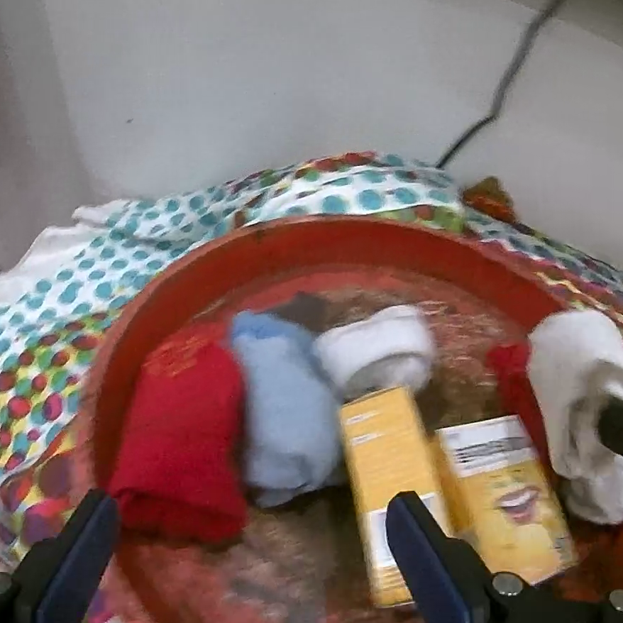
Input: As a diptych made by cutting this image in two, which panel shows the red sock @ (173,485), right or left?
Output: left
Input: If I nudge the light blue sock @ (291,453) closer to the red sock @ (173,485), which way does it travel in the photo, right or left?
Output: left
